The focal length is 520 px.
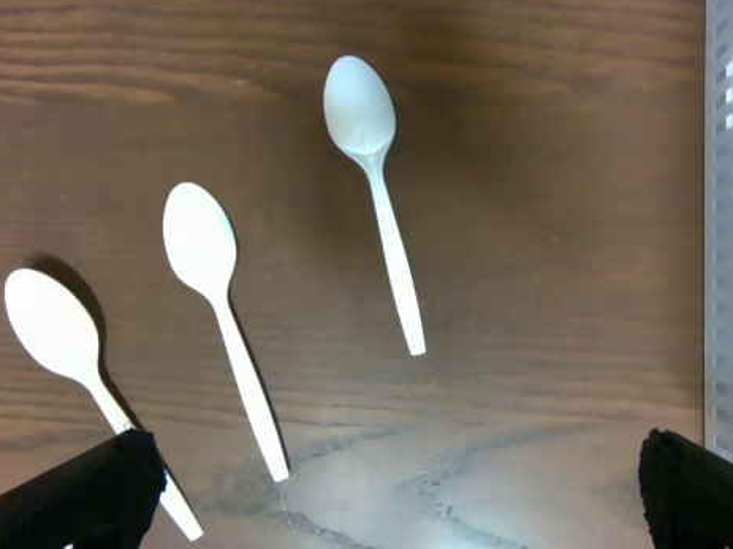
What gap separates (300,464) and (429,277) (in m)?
0.12

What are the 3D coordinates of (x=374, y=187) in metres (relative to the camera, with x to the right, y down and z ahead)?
(0.005, -0.047, 0.281)

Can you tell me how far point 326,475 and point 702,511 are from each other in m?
0.23

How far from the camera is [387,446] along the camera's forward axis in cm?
27.3

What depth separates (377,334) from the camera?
277 millimetres

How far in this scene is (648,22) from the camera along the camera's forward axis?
277 millimetres

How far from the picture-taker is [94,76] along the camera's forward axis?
0.973ft

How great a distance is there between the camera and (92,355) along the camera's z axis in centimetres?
28.1

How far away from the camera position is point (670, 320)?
26.6cm

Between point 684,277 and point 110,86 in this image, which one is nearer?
point 684,277

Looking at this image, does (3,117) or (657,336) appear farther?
(3,117)

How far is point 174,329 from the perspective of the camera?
0.28m

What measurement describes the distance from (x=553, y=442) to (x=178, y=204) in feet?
0.79

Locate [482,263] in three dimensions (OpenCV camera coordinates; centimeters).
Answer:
(6.3, -0.6, 27.5)

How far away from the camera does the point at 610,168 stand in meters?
0.27

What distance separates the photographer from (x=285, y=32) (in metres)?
0.29

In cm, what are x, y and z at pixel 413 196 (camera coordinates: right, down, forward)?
(2.6, -4.2, 28.0)

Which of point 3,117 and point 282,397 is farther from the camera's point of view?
point 3,117

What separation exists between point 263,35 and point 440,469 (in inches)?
10.13

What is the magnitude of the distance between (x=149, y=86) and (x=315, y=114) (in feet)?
0.31

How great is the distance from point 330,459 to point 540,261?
15.5 cm
